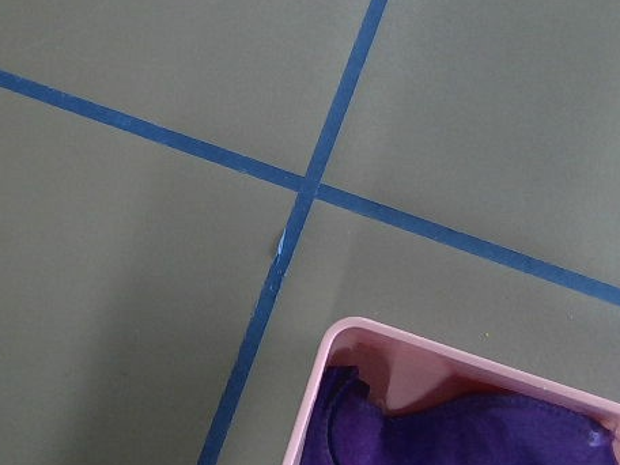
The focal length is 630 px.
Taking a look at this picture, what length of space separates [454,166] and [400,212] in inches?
1.74

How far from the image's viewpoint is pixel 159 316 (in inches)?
14.50

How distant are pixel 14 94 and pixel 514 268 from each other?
12.69 inches

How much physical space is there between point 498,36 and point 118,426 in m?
0.329

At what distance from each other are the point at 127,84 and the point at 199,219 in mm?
96

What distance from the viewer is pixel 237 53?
39.1 cm

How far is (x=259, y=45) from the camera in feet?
1.287

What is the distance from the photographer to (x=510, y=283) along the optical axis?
1.225ft

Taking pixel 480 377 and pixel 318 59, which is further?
pixel 318 59

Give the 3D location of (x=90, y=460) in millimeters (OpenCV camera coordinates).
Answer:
(-125, 129, 356)

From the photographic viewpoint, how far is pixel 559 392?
0.317 m

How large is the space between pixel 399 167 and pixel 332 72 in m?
0.073

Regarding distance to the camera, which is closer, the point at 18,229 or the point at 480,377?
the point at 480,377

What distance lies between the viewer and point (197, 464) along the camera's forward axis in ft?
1.171

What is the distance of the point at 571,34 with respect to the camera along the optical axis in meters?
0.397

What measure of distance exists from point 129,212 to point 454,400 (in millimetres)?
217

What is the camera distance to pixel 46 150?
1.252ft

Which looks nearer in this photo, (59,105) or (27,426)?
(27,426)

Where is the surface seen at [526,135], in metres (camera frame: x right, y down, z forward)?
(0.133, -0.060, 0.387)

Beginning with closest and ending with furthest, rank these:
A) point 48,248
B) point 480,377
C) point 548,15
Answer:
1. point 480,377
2. point 48,248
3. point 548,15

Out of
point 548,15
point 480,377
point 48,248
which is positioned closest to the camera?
point 480,377

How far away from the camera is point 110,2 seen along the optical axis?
39.6 cm

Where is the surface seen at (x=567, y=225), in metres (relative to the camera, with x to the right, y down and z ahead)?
(0.155, -0.005, 0.379)
